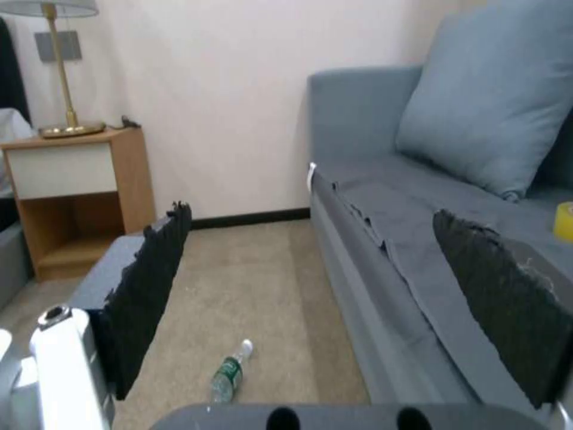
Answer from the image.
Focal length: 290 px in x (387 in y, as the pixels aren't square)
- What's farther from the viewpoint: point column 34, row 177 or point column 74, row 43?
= point column 74, row 43
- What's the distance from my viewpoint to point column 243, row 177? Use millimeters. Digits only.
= 1537
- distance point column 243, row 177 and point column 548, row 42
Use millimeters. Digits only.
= 1215
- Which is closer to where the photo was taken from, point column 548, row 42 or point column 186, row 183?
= point column 548, row 42
